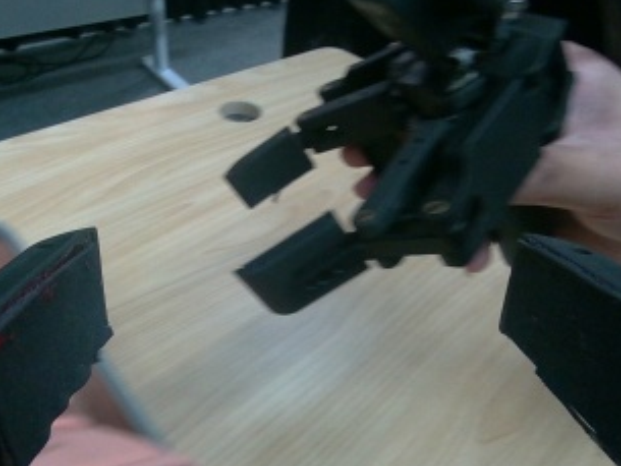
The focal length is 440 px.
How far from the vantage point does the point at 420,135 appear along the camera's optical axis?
15.1cm

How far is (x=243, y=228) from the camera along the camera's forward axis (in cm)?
37.6

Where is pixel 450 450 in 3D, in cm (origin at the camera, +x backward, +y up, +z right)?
(-26.8, -12.8, 8.2)

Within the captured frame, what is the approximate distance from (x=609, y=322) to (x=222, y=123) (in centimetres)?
46.6

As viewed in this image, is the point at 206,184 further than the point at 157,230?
Yes

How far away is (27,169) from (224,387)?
0.290 m

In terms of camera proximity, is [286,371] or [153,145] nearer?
[286,371]

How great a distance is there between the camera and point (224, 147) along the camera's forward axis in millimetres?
459

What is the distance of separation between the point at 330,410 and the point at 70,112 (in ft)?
5.361

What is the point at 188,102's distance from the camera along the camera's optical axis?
0.516 m

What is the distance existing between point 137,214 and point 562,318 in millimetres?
348

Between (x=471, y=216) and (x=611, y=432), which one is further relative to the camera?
(x=471, y=216)

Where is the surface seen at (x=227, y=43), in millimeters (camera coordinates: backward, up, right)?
(-2143, 931, -414)

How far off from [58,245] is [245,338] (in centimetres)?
23.3

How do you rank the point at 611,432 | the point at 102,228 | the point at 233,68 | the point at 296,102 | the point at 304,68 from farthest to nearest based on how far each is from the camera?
the point at 233,68, the point at 304,68, the point at 296,102, the point at 102,228, the point at 611,432

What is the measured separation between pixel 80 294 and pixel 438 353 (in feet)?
0.924

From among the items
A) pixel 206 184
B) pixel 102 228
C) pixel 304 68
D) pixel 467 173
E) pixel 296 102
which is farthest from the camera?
pixel 304 68

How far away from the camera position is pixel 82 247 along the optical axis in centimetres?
7.9

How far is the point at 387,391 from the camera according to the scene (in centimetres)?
28.9

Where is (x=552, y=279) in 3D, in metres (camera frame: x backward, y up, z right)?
(-0.085, -0.009, 0.044)

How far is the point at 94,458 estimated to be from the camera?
0.215m

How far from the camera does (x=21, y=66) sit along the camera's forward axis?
1706mm

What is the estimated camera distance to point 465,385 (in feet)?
0.990
